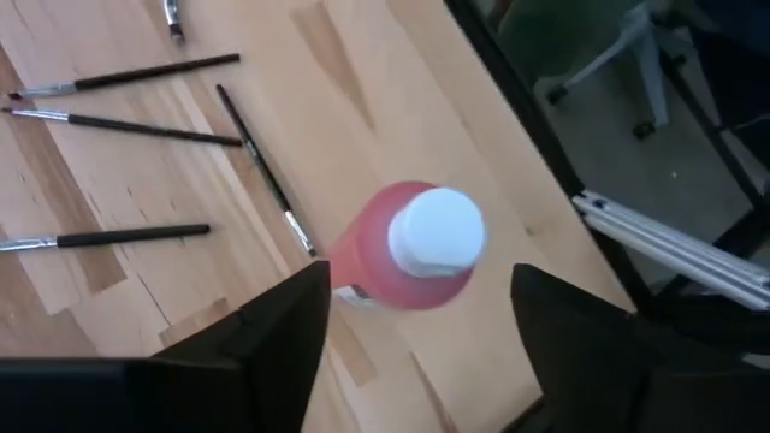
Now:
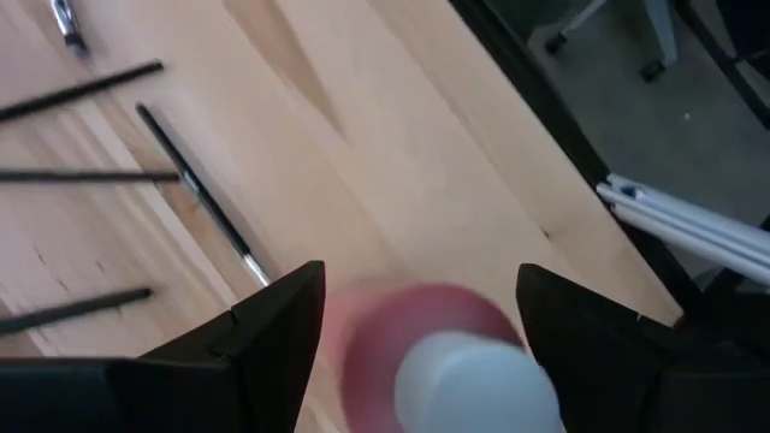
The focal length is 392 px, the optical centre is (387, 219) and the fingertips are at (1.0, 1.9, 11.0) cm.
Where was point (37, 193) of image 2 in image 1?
[134, 141]
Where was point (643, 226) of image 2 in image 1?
[608, 233]
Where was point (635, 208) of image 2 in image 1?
[603, 218]
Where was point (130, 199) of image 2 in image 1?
[202, 155]
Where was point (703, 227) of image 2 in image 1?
[660, 238]
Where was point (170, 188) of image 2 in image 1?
[233, 151]
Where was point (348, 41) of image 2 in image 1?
[386, 59]
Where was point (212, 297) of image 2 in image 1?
[255, 240]
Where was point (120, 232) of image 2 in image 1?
[191, 180]
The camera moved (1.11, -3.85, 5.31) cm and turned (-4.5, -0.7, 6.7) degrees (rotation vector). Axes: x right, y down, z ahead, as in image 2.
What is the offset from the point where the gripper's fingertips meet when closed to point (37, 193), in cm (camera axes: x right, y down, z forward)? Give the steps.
Match in image 1: (134, 141)
Lens distortion: small
Corrected for the turn = (134, 141) rotated by (4.5, 0.7, -6.7) degrees = (128, 140)
Disparity in x = 128 − 37 = 91 px
Pixels from centre = 128 − 387 = -259 px
Depth = (focal length × move right − pixels from centre × move ahead) / disparity = (392 × 1.11 − (-259) × 5.31) / 91 = (435.12 − (-1375.29)) / 91 = 1810.41 / 91 = 19.9 cm
Right of the camera ≈ -18.0 cm
Down from the camera ≈ -1.4 cm
Offset = (right, down, depth) − fingertips = (-18.0, -1.4, 19.9) − (1.0, 1.9, 11.0) = (-19.0, -3.3, 8.9) cm
Between the fingers? no
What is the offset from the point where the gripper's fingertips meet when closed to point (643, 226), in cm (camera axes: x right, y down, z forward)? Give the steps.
Match in image 1: (608, 233)
Lens distortion: small
Corrected for the turn = (608, 233) rotated by (4.5, 0.7, -6.7) degrees = (613, 176)
Disparity in y = 176 − 226 = -50 px
Pixels from centre = 176 − 219 = -43 px
Depth = (focal length × move down − pixels from centre × move ahead) / disparity = (392 × (-3.85) − (-43) × 5.31) / (-50) = (-1509.2 − (-228.33)) / (-50) = -1280.87 / (-50) = 25.6 cm
Right of the camera ≈ 16.9 cm
Down from the camera ≈ 0.5 cm
Offset = (right, down, depth) − fingertips = (16.9, 0.5, 25.6) − (1.0, 1.9, 11.0) = (15.9, -1.4, 14.6) cm
Between the fingers? no
